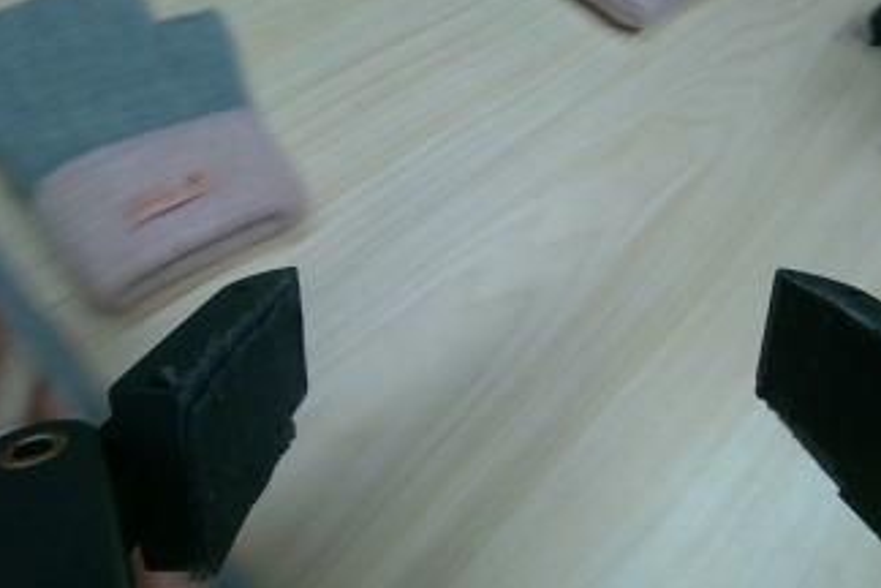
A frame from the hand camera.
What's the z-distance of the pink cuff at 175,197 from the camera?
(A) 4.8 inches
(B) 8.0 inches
B
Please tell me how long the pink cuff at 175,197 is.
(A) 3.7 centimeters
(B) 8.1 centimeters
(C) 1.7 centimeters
B
